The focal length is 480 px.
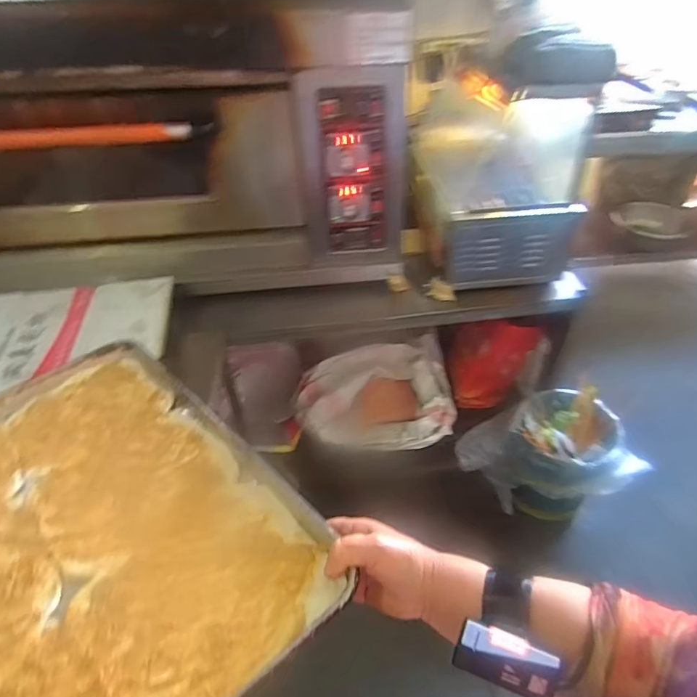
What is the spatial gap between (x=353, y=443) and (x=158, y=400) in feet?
3.19

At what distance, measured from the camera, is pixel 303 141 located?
44.29 inches

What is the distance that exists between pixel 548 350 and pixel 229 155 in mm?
1088

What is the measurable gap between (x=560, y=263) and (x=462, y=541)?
90.7 cm

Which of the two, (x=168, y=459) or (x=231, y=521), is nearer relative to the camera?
(x=231, y=521)

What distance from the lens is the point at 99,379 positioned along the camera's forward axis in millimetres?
730

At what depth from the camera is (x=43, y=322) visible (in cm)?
112.0

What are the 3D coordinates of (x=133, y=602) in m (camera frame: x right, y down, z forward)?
(-0.183, 0.220, 0.400)

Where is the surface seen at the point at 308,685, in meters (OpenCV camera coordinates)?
(-0.099, 0.860, 1.132)

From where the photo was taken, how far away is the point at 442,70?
5.707 feet

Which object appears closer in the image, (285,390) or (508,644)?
(508,644)

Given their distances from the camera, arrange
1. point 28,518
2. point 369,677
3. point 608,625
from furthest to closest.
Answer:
point 369,677
point 28,518
point 608,625

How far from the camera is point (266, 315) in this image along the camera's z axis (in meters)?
1.43

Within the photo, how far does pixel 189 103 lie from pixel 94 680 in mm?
1063

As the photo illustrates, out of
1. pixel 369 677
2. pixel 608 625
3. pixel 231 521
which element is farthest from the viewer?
pixel 369 677

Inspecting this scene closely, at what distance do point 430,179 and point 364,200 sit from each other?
268mm

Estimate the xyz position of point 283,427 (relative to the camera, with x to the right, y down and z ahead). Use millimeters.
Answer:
(-200, 256, 1503)

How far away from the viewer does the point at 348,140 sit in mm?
1129

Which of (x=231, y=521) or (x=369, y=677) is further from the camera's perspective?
(x=369, y=677)

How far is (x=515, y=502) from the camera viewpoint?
1.44m

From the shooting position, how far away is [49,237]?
4.232ft

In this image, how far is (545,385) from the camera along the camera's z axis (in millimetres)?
1591

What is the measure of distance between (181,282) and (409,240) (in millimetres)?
659
